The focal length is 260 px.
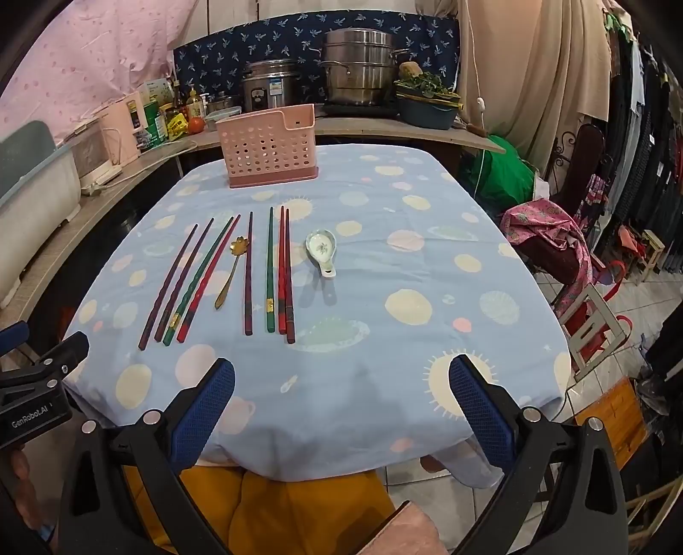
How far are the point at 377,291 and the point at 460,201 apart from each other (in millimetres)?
276

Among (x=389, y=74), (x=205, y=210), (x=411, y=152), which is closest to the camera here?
(x=205, y=210)

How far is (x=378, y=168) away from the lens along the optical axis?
0.516 metres

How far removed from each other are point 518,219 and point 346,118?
2.432 feet

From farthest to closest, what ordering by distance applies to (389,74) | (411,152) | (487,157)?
(487,157)
(389,74)
(411,152)

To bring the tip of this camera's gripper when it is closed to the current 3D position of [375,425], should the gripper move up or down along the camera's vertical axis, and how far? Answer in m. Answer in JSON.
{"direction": "down", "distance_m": 0.069}

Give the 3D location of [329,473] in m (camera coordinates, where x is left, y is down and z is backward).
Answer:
(0.011, 0.149, -0.173)

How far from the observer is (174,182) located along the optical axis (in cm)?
71.7

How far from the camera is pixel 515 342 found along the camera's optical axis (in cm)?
22.2

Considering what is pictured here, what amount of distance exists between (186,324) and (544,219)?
115.4 cm

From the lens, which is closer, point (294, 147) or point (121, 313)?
point (121, 313)

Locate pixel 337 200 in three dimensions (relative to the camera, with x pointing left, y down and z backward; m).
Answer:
(0.010, -0.139, -0.411)

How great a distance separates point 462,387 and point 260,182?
0.505 metres

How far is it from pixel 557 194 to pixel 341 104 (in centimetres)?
111.8

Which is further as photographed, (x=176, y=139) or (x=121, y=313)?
(x=176, y=139)

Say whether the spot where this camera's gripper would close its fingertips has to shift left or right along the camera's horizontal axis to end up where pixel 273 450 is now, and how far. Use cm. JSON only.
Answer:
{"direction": "left", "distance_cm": 5.5}

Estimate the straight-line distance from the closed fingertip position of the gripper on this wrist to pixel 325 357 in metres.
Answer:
0.099

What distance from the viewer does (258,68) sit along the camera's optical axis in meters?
0.730

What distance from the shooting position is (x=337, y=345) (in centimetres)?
23.2

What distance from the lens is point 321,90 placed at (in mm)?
1056

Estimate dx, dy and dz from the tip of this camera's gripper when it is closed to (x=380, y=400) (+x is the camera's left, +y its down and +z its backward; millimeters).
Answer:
(-29, 53, -66)

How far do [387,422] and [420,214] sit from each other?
11.91 inches

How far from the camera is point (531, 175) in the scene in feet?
2.877

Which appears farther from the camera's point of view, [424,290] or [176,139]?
[176,139]

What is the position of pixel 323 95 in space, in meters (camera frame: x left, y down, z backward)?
(0.100, -0.970, -1.084)

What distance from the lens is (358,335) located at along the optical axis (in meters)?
0.239

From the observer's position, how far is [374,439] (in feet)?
0.581
